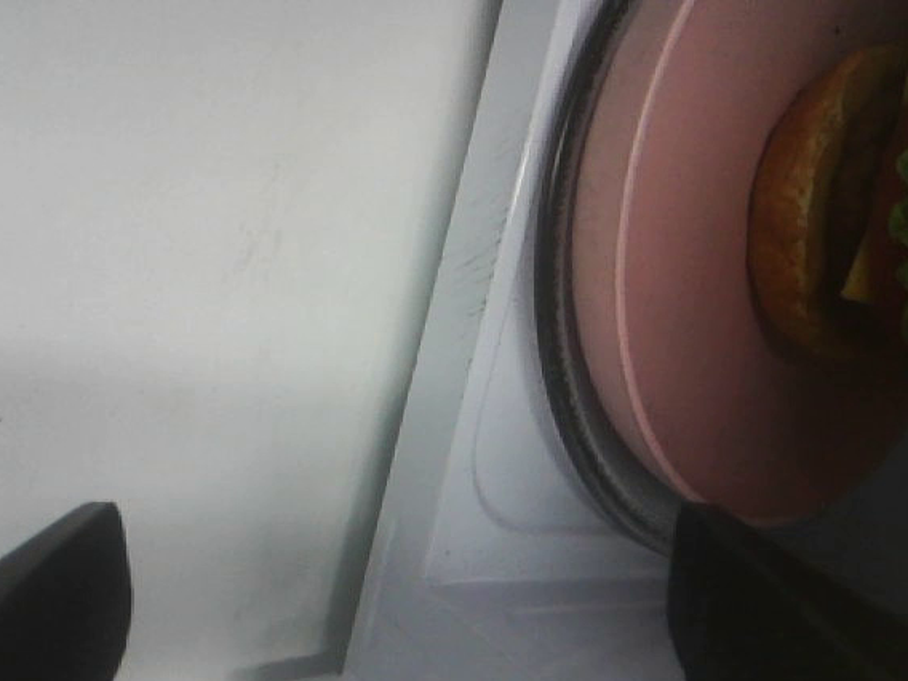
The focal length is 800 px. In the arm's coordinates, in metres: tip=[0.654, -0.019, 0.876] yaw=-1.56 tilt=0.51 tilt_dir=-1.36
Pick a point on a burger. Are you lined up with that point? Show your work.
Burger: pixel (830, 224)
Spot straight below the gripper: (167, 351)
Gap right in the picture ≈ 0.201 m
Gap up in the picture ≈ 0.035 m
Picture right, in the arm's axes = (cos(yaw), sin(yaw)) = (cos(-1.56), sin(-1.56)) = (0.011, -1.000)
Picture up, in the arm's axes = (-sin(yaw), cos(yaw)) = (1.000, 0.011)
Move = gap right × picture right + gap up × picture up = 0.201 × (0.011, -1.000) + 0.035 × (1.000, 0.011) = (0.037, -0.201) m
New position = tip + move = (0.654, -0.019) + (0.037, -0.201) = (0.691, -0.220) m
Distance to move = √(0.037² + (-0.201)²) = 0.204 m
Lined up (within 0.02 m)? 0.204 ≥ 0.02, so no
